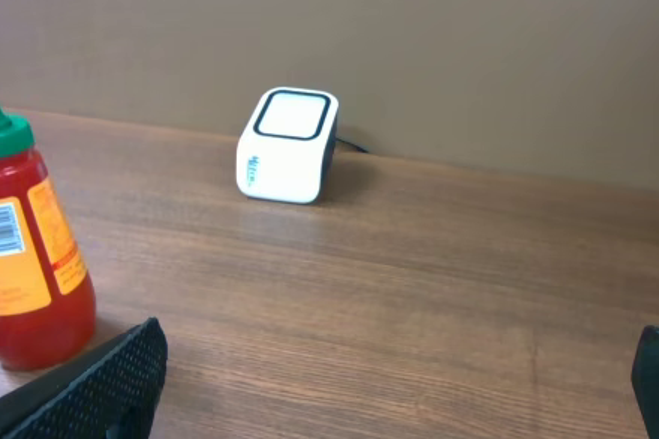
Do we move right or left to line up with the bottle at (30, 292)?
Left.
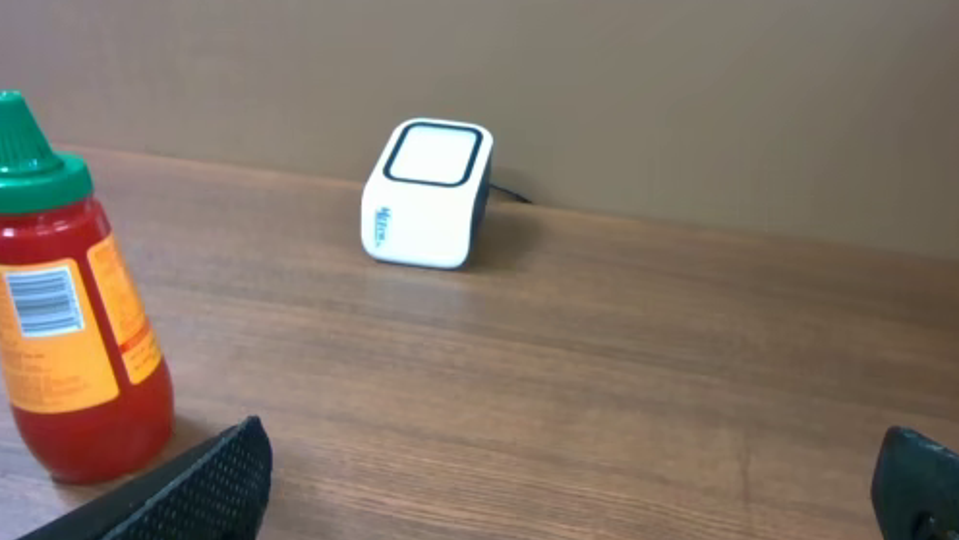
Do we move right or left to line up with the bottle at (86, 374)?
Left.
